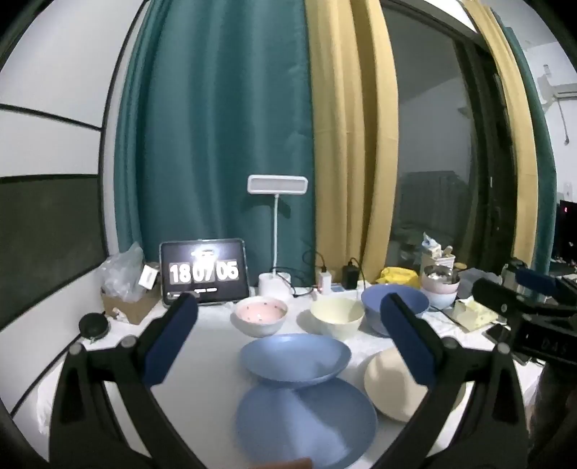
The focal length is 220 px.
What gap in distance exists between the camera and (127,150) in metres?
0.480

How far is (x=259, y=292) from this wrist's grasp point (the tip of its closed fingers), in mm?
513

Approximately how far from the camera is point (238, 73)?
20.42 inches

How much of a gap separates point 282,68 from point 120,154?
0.541 meters

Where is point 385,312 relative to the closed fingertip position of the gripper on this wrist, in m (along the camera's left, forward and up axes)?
(-0.047, -0.038, -0.003)

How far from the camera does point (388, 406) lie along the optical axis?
0.236m

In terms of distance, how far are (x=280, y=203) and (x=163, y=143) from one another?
15.62 inches

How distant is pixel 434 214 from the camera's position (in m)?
1.112

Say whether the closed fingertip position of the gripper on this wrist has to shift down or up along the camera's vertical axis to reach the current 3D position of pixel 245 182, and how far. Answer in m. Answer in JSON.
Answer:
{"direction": "up", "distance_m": 0.176}

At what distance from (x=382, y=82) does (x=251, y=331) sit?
73.5 centimetres

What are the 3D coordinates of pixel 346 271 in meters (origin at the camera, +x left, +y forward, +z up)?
(-0.173, 0.621, -0.113)

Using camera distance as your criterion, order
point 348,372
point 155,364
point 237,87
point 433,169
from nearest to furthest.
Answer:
point 155,364 → point 348,372 → point 237,87 → point 433,169

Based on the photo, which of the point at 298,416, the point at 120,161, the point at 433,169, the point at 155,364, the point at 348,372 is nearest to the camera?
the point at 155,364

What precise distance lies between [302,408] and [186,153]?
65.7cm

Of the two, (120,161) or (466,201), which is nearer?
(120,161)

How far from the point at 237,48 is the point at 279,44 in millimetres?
132

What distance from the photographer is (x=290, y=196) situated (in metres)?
0.664

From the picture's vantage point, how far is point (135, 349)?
58mm

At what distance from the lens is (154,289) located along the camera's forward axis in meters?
0.500

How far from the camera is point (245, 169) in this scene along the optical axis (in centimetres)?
59.2

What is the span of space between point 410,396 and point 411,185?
1074mm

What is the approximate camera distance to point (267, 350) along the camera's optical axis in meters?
0.377

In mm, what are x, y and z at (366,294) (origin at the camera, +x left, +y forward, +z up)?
(-187, 488, -146)

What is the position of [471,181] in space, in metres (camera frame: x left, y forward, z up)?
(-1.227, 1.061, 0.339)

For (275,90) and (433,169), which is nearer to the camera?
(275,90)

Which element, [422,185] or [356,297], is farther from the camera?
[422,185]

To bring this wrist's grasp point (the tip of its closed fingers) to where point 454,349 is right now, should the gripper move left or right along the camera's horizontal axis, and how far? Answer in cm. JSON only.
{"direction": "right", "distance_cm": 6.1}
